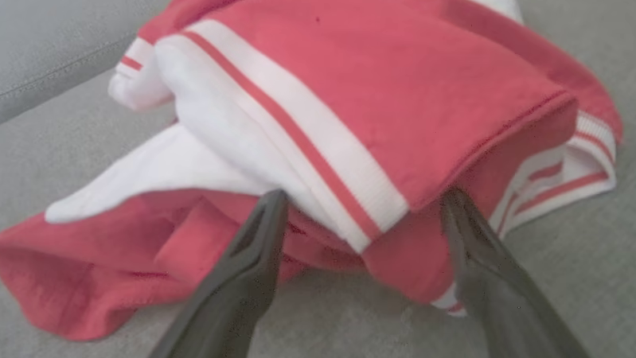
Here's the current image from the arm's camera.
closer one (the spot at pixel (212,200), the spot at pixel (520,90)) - The spot at pixel (520,90)
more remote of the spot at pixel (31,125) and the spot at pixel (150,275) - The spot at pixel (31,125)
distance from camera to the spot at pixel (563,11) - 205 millimetres
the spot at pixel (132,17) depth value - 485 millimetres
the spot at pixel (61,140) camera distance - 254 millimetres
